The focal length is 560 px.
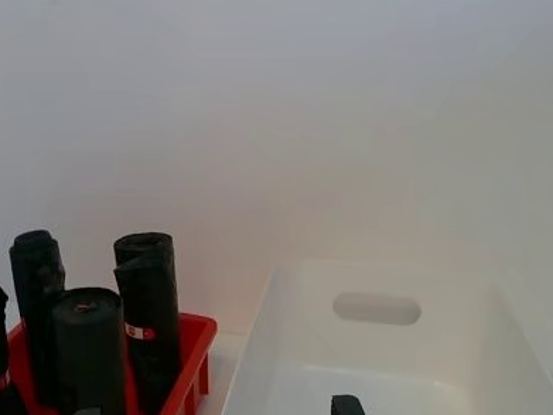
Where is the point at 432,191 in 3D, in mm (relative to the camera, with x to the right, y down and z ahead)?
(141, -13, 537)

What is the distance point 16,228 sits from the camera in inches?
24.62

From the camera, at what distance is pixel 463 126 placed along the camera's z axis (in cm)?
51.4

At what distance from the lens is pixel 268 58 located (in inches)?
20.58

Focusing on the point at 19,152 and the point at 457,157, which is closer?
the point at 457,157

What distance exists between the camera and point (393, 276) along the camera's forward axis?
530 mm

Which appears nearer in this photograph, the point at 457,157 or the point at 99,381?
the point at 99,381

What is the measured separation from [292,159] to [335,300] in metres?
0.142

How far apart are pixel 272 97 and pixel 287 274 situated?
0.167m

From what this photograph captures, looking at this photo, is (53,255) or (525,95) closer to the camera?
(53,255)

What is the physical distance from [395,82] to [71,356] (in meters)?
0.357

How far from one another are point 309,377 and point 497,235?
8.60 inches

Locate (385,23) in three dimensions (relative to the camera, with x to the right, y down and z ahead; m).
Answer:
(0.091, -0.155, 0.498)

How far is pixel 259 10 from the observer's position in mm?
511

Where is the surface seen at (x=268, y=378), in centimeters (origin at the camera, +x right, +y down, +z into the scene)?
(-0.8, 15.5, 49.8)

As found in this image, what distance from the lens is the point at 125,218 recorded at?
1.968ft

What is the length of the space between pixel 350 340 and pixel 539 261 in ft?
0.611

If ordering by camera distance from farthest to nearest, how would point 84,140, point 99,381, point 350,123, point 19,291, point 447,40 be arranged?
point 84,140 → point 350,123 → point 447,40 → point 19,291 → point 99,381

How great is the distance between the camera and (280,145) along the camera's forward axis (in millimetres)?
546

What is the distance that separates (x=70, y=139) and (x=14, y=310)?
230 millimetres

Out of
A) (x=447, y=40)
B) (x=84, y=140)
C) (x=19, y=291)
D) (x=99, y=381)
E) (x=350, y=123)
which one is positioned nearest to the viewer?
(x=99, y=381)

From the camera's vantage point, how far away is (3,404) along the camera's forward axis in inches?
14.47

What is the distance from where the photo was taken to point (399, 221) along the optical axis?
0.551 meters
